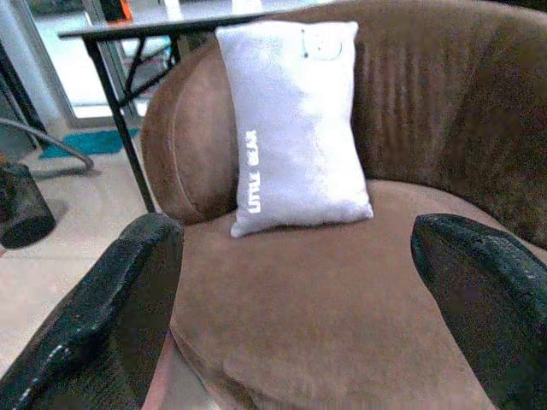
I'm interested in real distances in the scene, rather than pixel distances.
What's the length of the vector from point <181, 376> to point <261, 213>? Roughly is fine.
around 20 inches
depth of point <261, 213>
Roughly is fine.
around 24 inches
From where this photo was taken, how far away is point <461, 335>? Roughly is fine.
around 3 inches
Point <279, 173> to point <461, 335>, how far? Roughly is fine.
around 21 inches
